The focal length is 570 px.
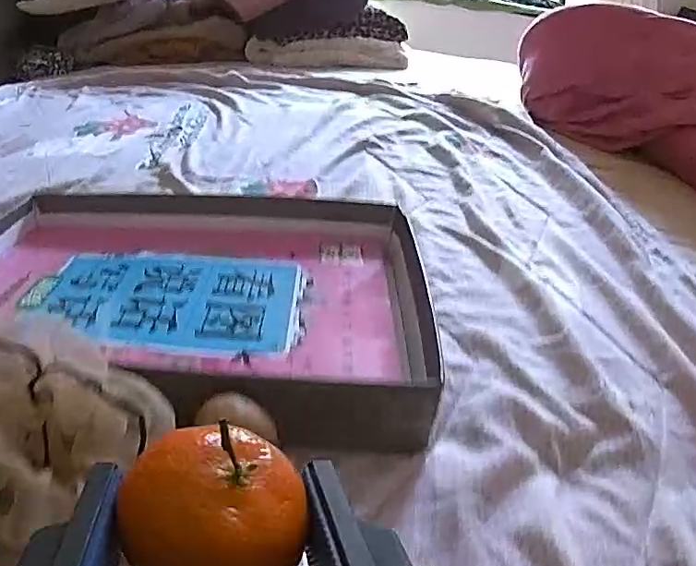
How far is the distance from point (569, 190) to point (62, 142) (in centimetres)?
59.3

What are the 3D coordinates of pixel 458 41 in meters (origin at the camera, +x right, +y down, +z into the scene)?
(0.631, -1.261, 2.771)

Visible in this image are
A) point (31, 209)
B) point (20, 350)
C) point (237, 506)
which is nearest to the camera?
point (237, 506)

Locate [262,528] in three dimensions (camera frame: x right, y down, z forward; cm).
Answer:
(-1.4, 4.3, 9.3)

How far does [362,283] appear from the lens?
371 mm

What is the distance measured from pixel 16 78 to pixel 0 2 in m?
0.223

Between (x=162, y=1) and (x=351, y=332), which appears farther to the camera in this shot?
(x=162, y=1)

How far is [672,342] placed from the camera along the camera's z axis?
32.6 centimetres

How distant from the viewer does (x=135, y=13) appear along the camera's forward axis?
1220 mm

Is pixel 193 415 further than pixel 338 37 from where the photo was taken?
No

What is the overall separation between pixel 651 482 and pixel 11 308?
0.380m

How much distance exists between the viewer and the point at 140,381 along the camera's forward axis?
20.4 centimetres

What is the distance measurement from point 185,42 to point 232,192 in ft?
3.069

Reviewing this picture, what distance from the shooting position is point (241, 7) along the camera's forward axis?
118.0 centimetres

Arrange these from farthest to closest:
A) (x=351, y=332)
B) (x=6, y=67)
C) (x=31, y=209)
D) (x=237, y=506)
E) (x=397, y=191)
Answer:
(x=6, y=67) → (x=397, y=191) → (x=31, y=209) → (x=351, y=332) → (x=237, y=506)

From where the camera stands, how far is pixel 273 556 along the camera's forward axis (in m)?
0.093

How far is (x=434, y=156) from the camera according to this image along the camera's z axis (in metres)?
0.641

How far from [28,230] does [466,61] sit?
4.653ft

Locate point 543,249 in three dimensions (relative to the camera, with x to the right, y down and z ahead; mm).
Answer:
(164, -29, 455)

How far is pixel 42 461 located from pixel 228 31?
130.0cm

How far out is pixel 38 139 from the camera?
0.630 metres

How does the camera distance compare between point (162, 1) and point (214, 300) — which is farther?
point (162, 1)

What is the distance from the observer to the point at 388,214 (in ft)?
1.422
